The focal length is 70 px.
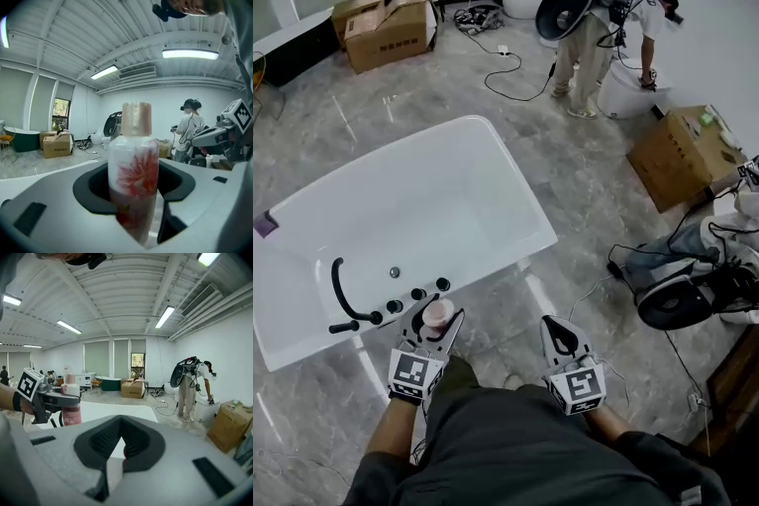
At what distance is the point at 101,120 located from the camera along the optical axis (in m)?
3.95

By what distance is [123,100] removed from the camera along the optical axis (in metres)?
3.14

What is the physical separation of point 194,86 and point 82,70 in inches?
153.96

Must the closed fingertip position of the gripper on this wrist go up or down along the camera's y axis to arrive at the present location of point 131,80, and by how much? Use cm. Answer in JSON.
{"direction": "up", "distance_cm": 164.6}

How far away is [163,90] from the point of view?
222.6 centimetres

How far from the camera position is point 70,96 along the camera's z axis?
2759 millimetres

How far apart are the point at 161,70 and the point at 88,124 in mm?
3791

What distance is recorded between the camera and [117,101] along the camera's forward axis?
10.896 ft

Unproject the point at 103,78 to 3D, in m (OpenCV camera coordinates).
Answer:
(-0.990, -1.982, 2.735)

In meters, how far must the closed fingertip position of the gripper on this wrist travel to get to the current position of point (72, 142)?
2.39

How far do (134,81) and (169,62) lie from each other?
1279 millimetres

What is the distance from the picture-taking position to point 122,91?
307.1 centimetres

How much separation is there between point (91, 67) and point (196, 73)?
3286 mm

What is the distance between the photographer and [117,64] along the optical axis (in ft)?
6.25

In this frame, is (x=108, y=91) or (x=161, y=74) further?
(x=108, y=91)

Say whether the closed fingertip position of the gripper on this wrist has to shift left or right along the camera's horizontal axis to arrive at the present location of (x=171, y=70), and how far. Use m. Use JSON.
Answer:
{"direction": "right", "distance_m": 1.308}

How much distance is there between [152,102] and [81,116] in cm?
310.1

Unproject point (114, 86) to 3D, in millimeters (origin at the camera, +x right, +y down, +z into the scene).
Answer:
(-515, -1606, 2806)

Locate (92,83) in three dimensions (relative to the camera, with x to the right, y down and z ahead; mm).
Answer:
(-1638, -1992, 3068)

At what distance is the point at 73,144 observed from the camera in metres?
2.62

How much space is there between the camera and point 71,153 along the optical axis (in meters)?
1.89

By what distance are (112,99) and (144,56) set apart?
94.74 inches

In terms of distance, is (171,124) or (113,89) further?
(113,89)

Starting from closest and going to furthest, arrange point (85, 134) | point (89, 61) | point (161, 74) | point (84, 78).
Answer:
point (89, 61), point (161, 74), point (84, 78), point (85, 134)

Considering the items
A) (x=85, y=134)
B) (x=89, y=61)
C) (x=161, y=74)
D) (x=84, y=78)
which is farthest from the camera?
(x=85, y=134)

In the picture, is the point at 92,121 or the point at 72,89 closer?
the point at 72,89

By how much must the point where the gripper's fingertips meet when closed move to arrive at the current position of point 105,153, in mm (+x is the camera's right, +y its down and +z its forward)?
(-727, 837, 2222)
